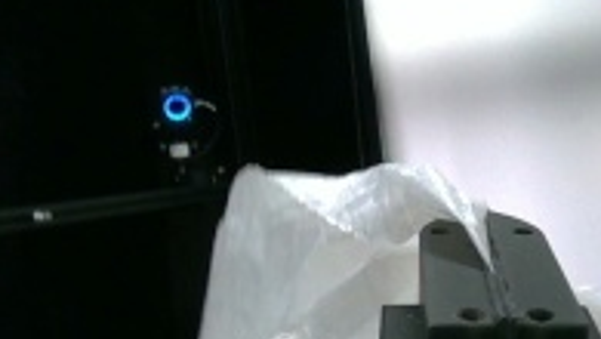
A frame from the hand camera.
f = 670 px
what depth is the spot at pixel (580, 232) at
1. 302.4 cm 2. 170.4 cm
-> 2. 170.4 cm
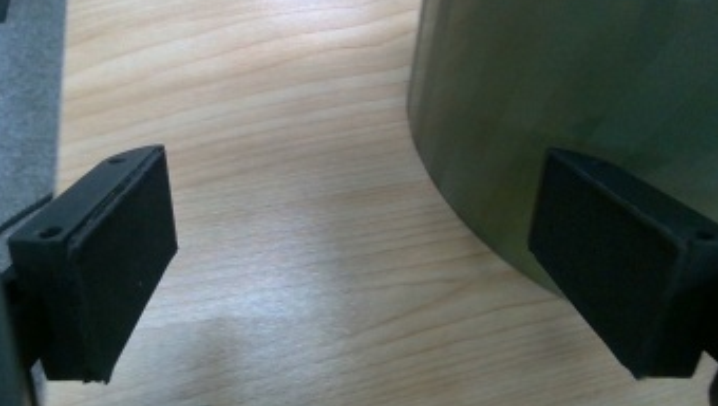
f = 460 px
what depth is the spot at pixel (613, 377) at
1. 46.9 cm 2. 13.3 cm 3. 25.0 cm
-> 2. 13.3 cm
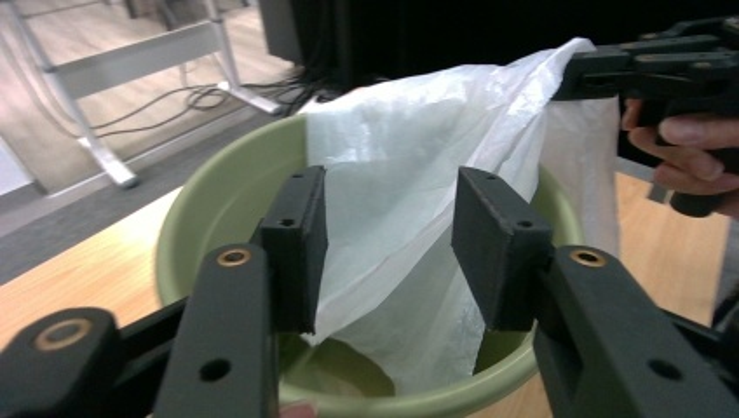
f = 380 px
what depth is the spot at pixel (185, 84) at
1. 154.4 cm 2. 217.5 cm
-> 2. 217.5 cm
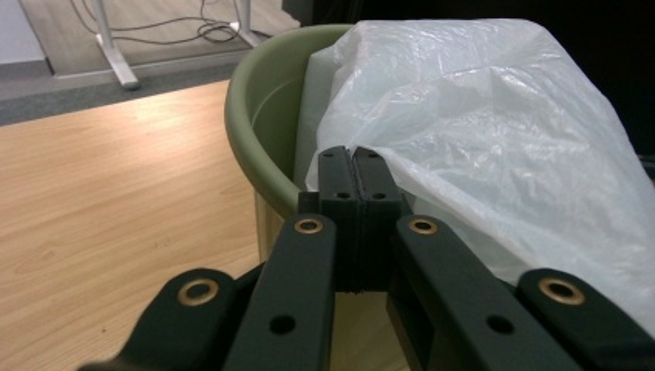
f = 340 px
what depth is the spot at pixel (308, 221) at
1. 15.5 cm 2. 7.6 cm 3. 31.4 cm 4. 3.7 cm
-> 2. 7.6 cm
